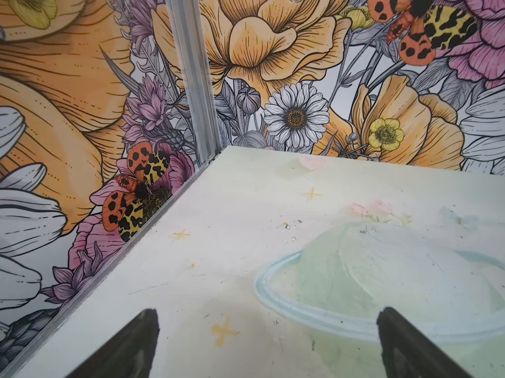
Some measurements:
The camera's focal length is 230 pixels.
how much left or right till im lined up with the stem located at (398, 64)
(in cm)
Right 21.0cm
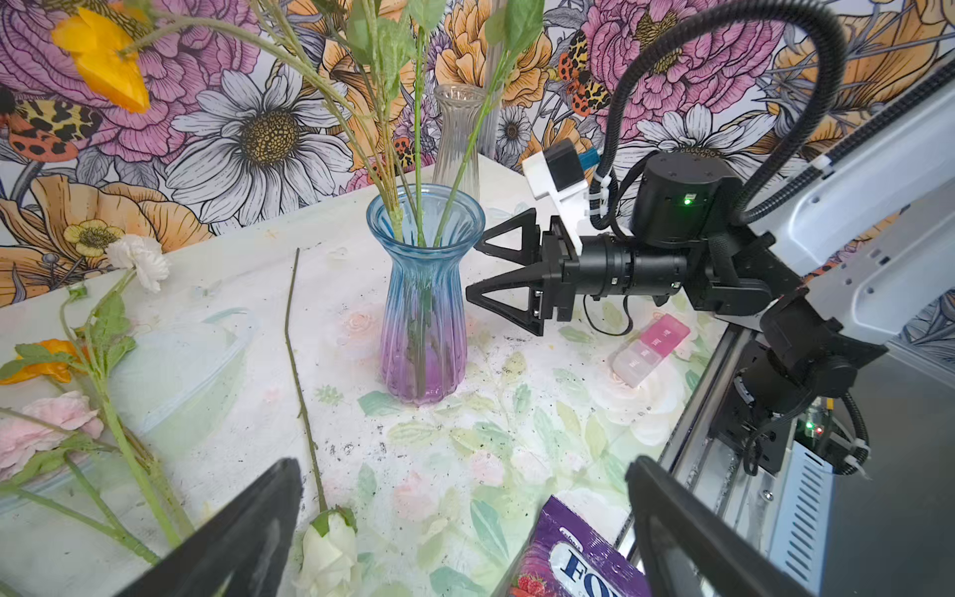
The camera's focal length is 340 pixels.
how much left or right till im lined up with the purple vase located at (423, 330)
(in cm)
Left 3.8cm
